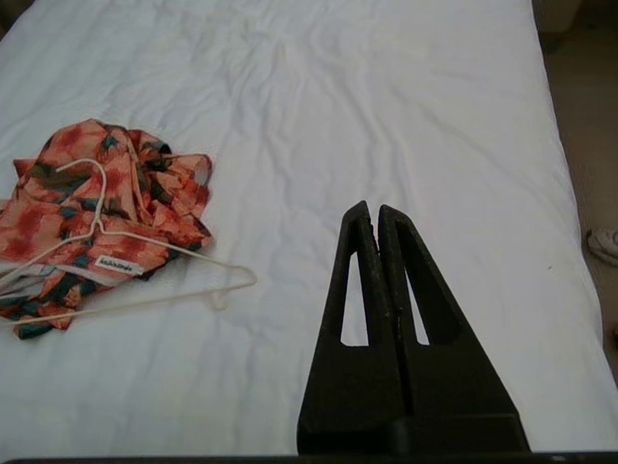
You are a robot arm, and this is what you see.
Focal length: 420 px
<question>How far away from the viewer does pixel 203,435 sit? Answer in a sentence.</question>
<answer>From the lens, pixel 203,435 is about 49 cm away.</answer>
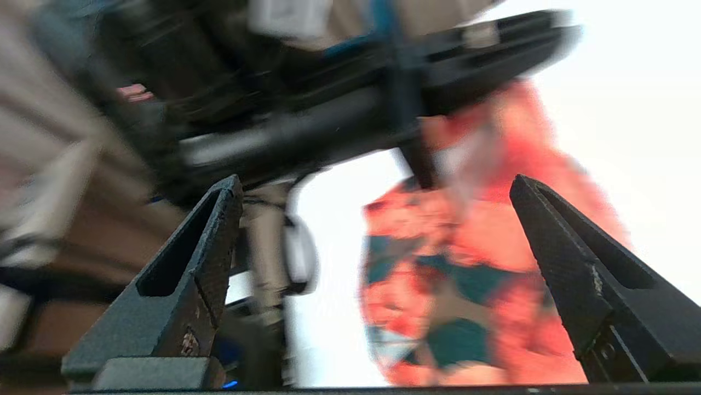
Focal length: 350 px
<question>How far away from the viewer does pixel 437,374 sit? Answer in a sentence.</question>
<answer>From the lens, pixel 437,374 is about 41 cm away.</answer>
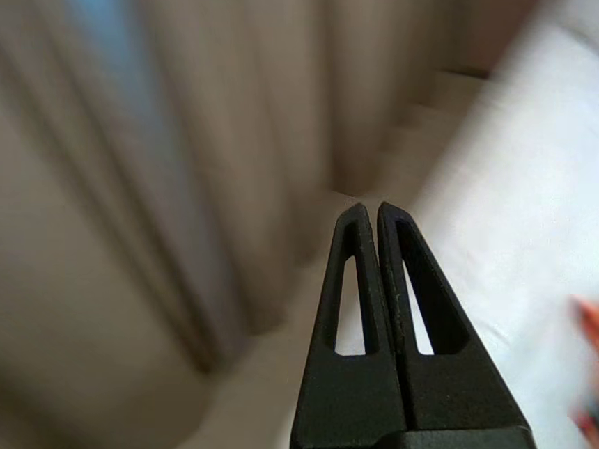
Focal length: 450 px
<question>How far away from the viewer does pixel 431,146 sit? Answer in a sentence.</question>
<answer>From the lens, pixel 431,146 is about 217 cm away.</answer>
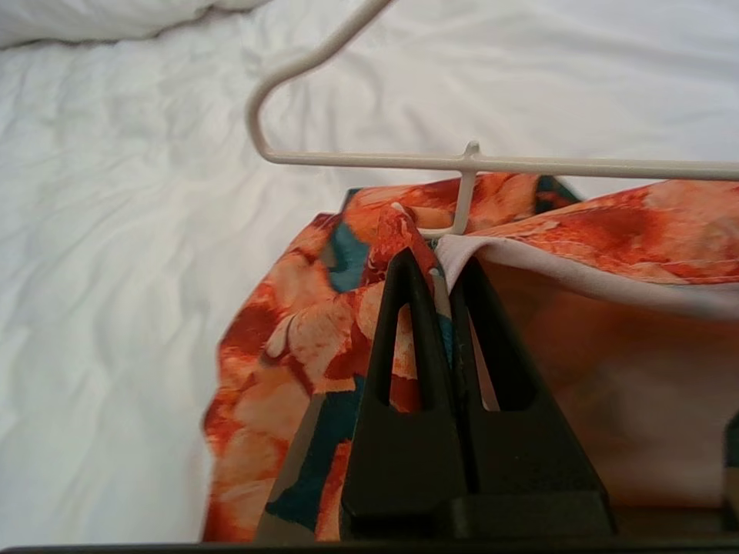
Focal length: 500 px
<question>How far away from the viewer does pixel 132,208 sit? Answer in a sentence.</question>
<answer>From the lens, pixel 132,208 is about 43 cm away.</answer>
